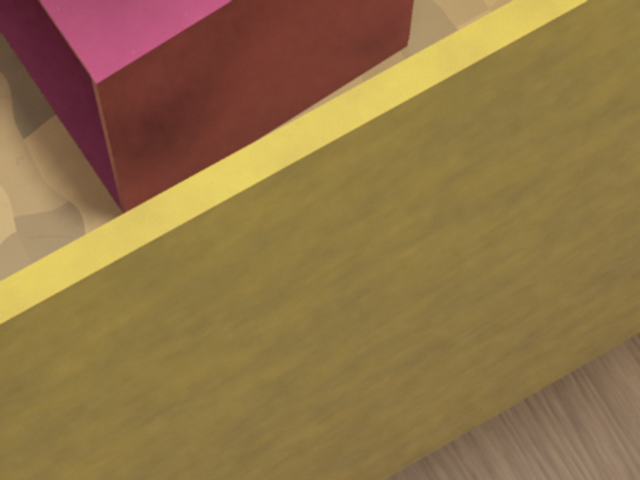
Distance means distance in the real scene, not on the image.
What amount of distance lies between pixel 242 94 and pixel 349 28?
8.7 centimetres

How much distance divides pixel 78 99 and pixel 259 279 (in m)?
0.352

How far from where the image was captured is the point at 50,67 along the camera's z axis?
69.13 inches

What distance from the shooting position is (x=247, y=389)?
5.563ft

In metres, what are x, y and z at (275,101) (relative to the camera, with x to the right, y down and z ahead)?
(-0.031, -0.097, 1.696)

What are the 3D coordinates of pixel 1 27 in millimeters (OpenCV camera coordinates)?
(-231, -154, 1764)

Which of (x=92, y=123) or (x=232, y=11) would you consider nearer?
(x=232, y=11)

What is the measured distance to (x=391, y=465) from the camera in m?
2.322

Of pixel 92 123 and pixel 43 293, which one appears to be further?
pixel 92 123

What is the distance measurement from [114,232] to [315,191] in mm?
135

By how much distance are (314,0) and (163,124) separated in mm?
130

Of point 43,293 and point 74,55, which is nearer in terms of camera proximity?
point 43,293

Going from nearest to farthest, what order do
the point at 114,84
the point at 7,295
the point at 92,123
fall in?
the point at 7,295 < the point at 114,84 < the point at 92,123

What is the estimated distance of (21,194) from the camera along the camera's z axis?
5.692 feet

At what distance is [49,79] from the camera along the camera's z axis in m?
1.753

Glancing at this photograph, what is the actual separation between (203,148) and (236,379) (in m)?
0.165

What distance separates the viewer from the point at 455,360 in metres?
2.021

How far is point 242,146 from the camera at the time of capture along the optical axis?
1.739m

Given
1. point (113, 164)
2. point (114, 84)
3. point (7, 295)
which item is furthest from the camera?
point (113, 164)

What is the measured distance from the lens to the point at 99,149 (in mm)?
1738

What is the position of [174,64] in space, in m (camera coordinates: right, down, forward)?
(-0.090, -0.109, 1.511)

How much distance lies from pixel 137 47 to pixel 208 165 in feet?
0.896

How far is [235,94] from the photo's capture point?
1631 mm
